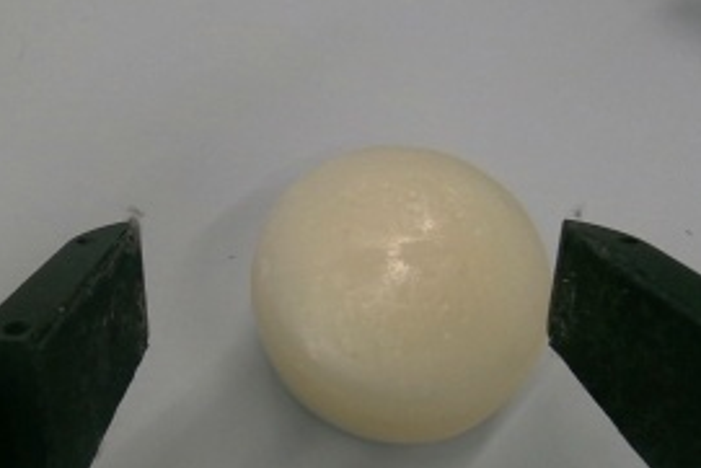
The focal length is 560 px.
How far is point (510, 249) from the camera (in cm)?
12.2
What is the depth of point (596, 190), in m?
0.173
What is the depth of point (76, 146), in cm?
17.9
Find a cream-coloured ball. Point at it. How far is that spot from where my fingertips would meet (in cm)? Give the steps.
Where the fingertips would meet: pixel (337, 259), depth: about 11.4 cm
Cream-coloured ball: pixel (399, 288), depth: about 11.7 cm
Ahead = object depth - fingertip depth = 11.7 - 11.4 = 0.3 cm
Right of the fingertips: about 1.3 cm
Down from the fingertips: about 0.6 cm
Straight-line distance = sqrt(ahead^2 + right^2 + down^2) = sqrt(0.3^2 + 1.3^2 + 0.6^2) = 1.5 cm
